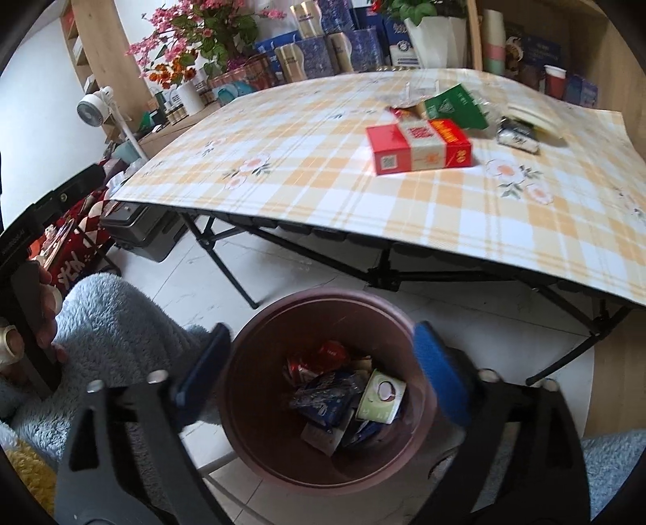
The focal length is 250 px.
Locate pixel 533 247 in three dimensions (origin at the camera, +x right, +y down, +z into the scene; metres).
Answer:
(0.138, -0.007, 0.120)

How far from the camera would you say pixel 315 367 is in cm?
35.6

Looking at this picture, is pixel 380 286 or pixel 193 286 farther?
pixel 193 286

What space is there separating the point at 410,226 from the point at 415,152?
0.071 meters

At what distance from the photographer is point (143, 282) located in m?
0.985

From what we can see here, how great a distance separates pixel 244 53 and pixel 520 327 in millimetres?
1477

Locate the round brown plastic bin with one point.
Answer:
(323, 476)

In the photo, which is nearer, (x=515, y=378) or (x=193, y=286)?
(x=515, y=378)

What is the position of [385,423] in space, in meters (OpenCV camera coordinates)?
(0.088, 0.234, 0.291)

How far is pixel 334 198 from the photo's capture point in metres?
0.190

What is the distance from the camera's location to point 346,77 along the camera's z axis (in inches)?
19.93

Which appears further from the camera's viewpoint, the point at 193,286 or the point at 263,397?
the point at 193,286

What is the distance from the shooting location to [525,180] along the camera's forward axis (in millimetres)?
158

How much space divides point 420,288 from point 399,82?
529mm

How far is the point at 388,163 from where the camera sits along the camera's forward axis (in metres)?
0.188

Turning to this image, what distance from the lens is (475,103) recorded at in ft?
0.590

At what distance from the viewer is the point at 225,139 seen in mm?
376

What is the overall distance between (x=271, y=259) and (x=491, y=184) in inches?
30.45
